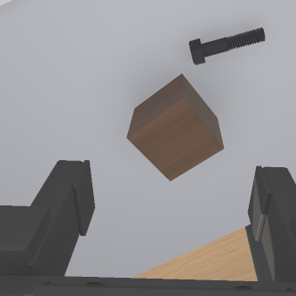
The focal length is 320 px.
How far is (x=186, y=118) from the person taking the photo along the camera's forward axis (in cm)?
16.4

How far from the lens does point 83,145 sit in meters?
0.226

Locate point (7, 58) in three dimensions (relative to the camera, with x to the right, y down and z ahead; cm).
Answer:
(-8.3, -5.3, 19.6)

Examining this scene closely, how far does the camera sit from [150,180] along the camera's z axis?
0.785 ft

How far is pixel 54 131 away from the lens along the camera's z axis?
22.2 cm

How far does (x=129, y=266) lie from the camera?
0.973ft

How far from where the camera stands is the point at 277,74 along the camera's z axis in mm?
185

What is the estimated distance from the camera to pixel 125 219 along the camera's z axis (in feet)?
0.866

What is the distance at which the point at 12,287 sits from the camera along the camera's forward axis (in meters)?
0.081

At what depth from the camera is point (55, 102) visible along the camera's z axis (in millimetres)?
210

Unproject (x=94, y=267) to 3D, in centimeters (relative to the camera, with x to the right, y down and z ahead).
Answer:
(-4.8, 11.1, 30.1)
